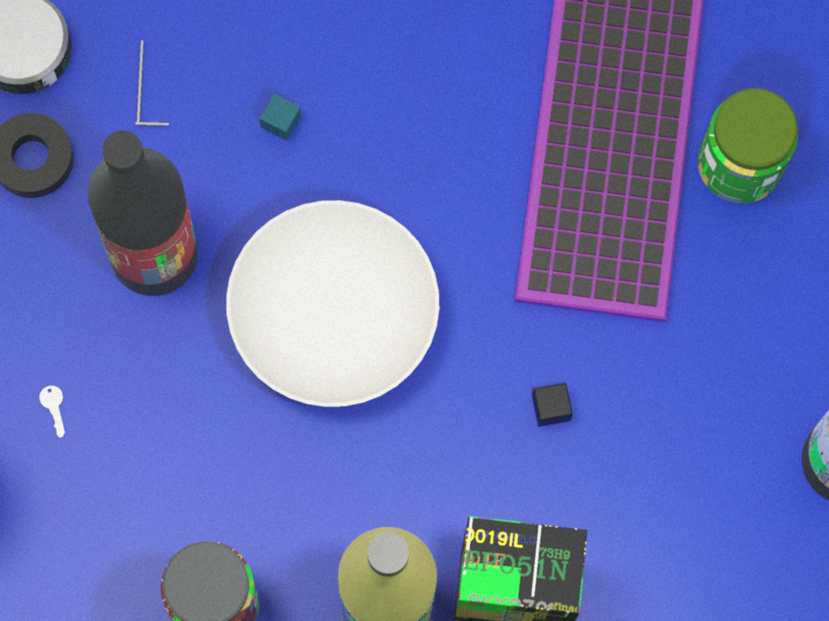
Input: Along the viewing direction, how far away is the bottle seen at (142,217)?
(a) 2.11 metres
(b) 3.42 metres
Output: a
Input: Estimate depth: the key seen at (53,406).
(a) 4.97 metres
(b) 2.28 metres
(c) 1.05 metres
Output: b
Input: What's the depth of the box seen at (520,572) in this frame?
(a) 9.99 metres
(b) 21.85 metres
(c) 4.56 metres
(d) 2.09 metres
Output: d
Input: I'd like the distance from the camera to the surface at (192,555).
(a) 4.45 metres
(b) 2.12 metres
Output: b
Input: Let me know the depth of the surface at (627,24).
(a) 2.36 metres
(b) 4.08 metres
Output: a
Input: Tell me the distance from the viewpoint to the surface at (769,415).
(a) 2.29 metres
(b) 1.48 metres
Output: a
